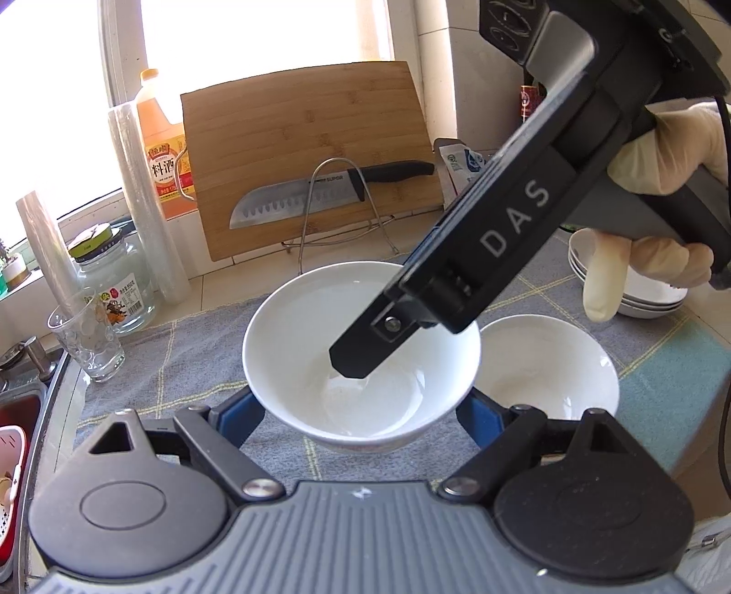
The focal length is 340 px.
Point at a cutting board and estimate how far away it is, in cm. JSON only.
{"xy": [310, 151], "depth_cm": 42.8}
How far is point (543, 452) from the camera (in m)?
0.087
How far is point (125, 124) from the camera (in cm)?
30.5
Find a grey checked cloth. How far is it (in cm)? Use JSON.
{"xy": [192, 357], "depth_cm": 34.3}
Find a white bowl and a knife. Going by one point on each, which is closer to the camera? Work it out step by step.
White bowl: pixel (292, 347), depth ≈ 17.5 cm
Knife: pixel (292, 201), depth ≈ 42.7 cm
Compare the depths: 17.5 < 42.7
Closer: white bowl
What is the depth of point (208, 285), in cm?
48.2
